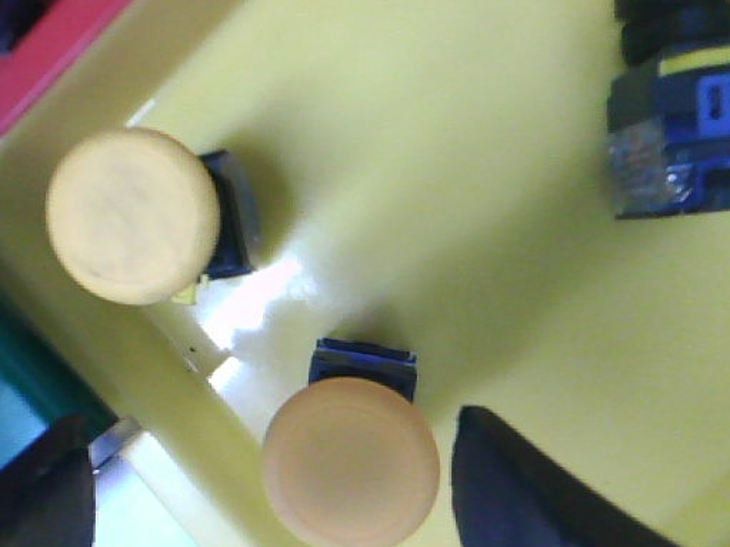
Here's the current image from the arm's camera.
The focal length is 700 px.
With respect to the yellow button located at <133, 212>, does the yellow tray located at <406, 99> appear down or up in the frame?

up

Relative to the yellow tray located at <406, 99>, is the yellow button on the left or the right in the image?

left

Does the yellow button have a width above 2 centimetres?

Yes.

